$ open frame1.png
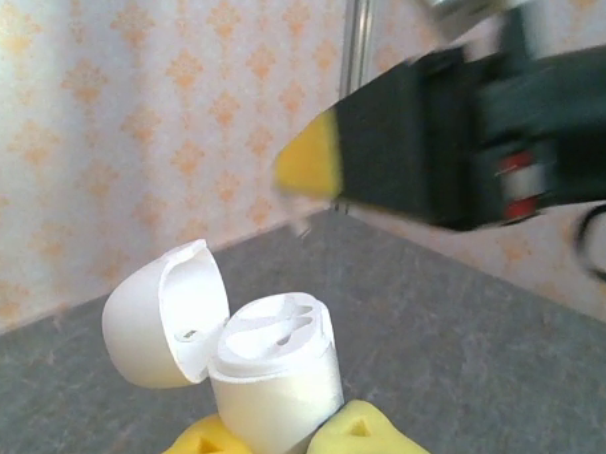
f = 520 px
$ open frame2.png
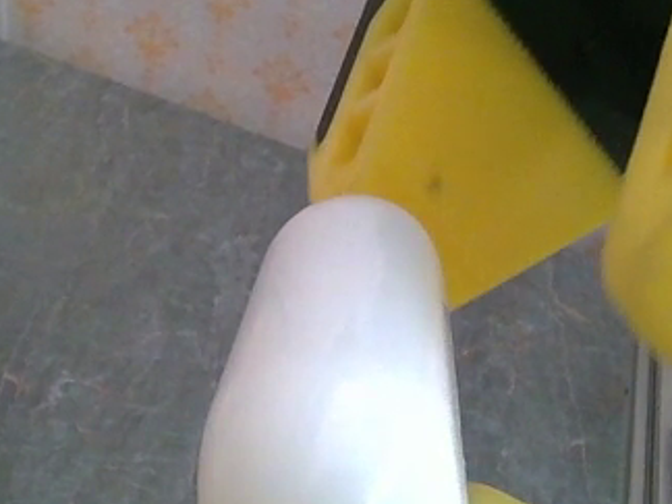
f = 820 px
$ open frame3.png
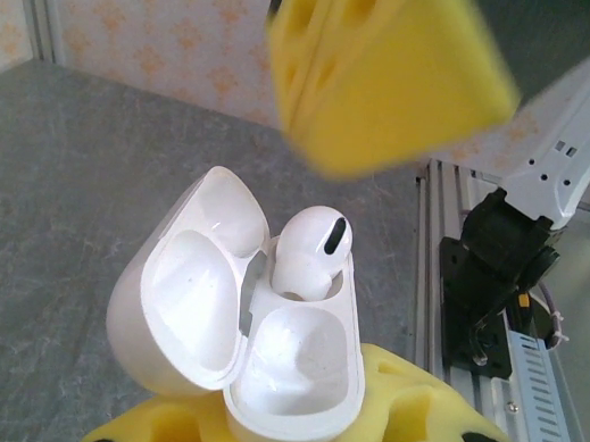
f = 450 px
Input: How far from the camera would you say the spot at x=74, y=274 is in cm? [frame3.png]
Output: 44.8
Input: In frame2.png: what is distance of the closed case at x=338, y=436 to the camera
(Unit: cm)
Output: 5.8
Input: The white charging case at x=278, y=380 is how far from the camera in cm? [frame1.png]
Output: 7.7
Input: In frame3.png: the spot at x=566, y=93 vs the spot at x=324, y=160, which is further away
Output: spot at x=566, y=93
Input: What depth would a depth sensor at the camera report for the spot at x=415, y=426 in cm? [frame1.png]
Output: 53.2
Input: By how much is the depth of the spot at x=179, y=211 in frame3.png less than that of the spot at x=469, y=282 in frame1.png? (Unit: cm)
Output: 72.7
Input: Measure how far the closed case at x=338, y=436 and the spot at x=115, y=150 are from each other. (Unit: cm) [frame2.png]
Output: 66.7
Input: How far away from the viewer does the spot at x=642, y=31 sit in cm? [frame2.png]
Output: 14.7
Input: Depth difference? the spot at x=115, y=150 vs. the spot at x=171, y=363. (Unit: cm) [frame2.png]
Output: 17.9
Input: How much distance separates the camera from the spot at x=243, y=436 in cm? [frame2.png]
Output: 6.1
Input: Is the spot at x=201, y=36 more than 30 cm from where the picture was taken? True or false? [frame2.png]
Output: True.
